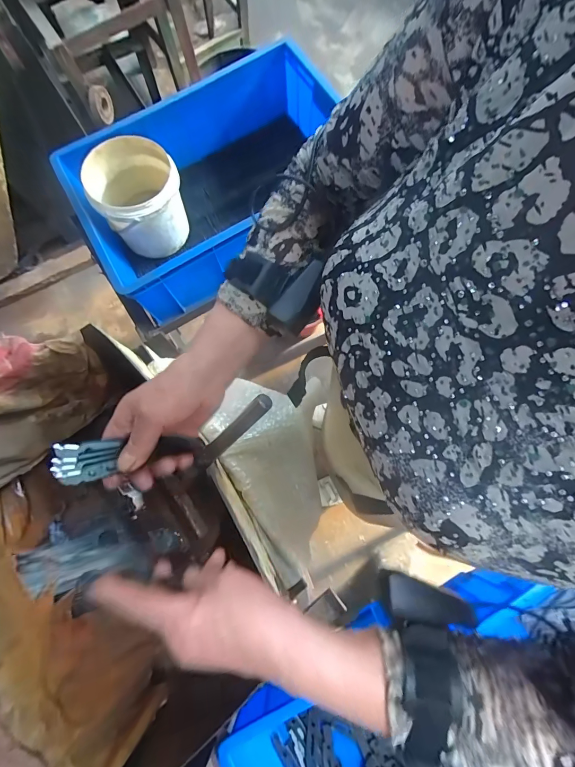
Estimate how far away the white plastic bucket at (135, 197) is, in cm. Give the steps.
Endpoints: (139, 136), (139, 255)
Actual size ≈ 22.9 cm
Size in pixels = 255 - 136 = 119 px
Focal length ≈ 350 px
Depth = focal length · actual size / size in pixels = 350 · 22.9 / 119 = 67.4 cm
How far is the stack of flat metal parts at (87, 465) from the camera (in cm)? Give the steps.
Endpoints: (50, 466), (118, 459)
Actual size ≈ 6.2 cm
Size in pixels = √((118 - 50)² + (466 - 459)²) = 68 px
Depth = focal length · actual size / size in pixels = 350 · 6.2 / 68 = 31.9 cm
